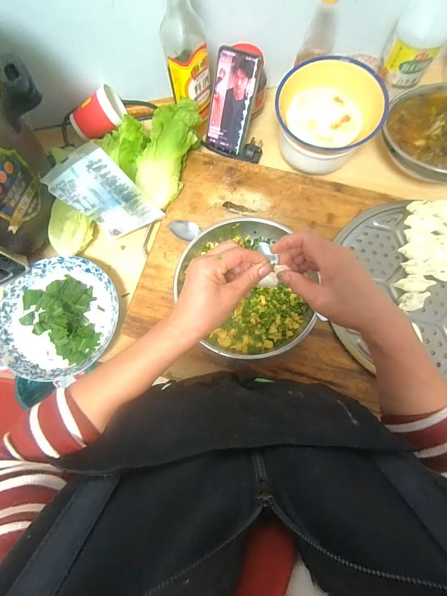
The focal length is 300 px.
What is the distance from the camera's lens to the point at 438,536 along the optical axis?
16.6 cm

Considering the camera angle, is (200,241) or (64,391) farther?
(200,241)

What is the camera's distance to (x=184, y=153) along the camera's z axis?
1.794ft

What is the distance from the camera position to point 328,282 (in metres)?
0.29

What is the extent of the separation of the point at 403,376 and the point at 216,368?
0.905 feet

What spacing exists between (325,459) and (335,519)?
0.04m

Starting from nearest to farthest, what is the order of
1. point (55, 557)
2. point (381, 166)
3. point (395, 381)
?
point (55, 557)
point (395, 381)
point (381, 166)

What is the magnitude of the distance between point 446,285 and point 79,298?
59.9 centimetres

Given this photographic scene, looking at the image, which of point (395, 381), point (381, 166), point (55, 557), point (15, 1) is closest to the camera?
point (55, 557)

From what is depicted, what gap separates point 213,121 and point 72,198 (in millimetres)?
294

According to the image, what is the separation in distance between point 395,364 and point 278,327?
179 mm

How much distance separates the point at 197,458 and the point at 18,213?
0.43 m

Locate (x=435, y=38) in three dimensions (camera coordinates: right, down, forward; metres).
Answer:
(0.360, -0.441, 0.504)

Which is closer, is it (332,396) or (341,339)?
(332,396)

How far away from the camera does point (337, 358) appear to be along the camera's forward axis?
0.45m

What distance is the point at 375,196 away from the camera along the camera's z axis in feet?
1.74

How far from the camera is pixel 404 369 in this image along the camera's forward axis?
0.28 meters

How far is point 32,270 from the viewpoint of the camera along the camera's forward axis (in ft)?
1.66

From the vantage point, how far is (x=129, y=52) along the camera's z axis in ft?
1.69

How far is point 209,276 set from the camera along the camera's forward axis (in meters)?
0.30

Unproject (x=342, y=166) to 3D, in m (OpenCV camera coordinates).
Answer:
(0.228, -0.252, 0.569)

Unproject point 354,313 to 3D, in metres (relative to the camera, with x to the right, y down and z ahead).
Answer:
(0.126, 0.015, 0.286)
